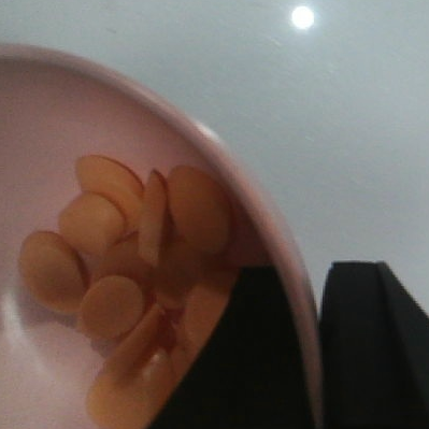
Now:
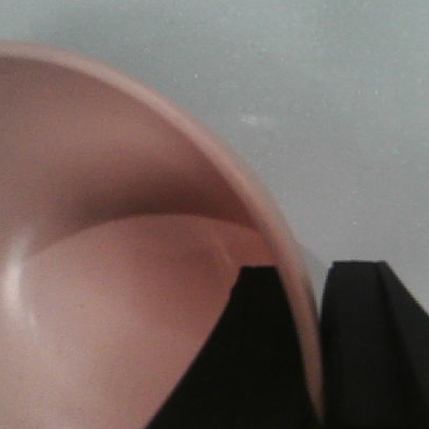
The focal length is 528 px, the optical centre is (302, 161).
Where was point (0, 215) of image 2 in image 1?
hidden
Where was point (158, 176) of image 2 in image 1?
hidden
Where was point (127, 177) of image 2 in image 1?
hidden
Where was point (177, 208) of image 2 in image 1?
hidden
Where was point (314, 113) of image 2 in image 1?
out of view
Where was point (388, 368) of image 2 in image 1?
on the gripper
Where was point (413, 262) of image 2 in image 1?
out of view
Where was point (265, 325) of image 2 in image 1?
on the gripper
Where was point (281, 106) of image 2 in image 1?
out of view
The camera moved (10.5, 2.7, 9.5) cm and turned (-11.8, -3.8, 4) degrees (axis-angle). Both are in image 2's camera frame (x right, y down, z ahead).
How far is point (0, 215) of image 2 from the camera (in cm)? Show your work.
In image 1: hidden, so can't triangulate
Depth by eye ~ 14.6 cm
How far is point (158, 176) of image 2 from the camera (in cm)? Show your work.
In image 1: hidden, so can't triangulate
Depth by eye ~ 14.5 cm
